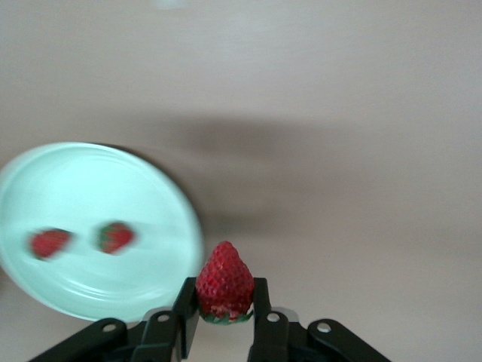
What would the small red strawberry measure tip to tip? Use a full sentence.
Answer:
Lengthwise, the small red strawberry comes in at around 4.2 centimetres.
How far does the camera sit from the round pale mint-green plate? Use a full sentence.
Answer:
From where the picture was taken, the round pale mint-green plate is about 28.8 centimetres away.
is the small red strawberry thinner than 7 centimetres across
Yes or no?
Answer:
Yes.
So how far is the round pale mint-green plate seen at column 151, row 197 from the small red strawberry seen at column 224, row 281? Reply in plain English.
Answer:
Straight-line distance, the round pale mint-green plate to the small red strawberry: 17.1 centimetres.
